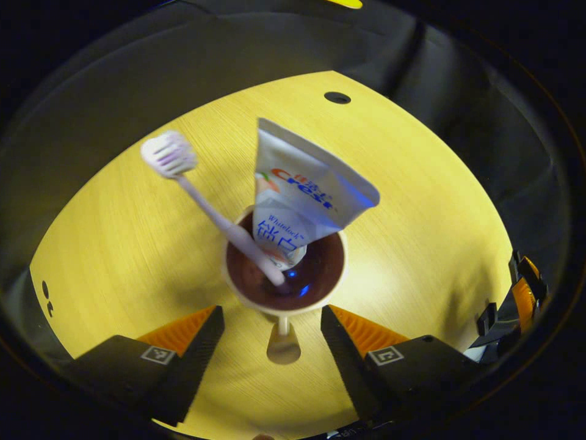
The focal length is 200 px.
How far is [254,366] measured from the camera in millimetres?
163

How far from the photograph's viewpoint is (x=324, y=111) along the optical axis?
0.291m

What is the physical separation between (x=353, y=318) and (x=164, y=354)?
0.120m

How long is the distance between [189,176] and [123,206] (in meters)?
0.122

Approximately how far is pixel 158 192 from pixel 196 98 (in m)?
0.199

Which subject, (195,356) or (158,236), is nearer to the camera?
(195,356)

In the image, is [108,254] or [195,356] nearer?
[195,356]

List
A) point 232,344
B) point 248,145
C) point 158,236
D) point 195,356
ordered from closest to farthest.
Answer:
point 195,356 < point 232,344 < point 158,236 < point 248,145

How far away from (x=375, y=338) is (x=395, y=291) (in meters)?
0.137

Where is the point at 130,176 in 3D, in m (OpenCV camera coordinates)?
(-0.257, -0.082, 0.226)

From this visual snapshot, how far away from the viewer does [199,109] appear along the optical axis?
0.274 meters

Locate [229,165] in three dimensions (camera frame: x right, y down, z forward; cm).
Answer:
(-8.4, -8.4, 24.2)

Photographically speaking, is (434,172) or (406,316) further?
(434,172)

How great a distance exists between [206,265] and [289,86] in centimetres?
39.5

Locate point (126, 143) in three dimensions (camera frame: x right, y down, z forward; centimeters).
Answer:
(-28.1, -15.6, 22.1)

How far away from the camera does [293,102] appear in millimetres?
292

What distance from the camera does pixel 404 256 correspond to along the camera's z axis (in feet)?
0.706

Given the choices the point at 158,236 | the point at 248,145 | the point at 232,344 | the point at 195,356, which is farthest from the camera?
the point at 248,145

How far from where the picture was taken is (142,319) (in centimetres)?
16.4

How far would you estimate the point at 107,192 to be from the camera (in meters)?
0.214

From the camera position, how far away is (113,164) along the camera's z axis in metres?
0.230

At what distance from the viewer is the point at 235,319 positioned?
18.2 centimetres

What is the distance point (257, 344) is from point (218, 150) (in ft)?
0.949
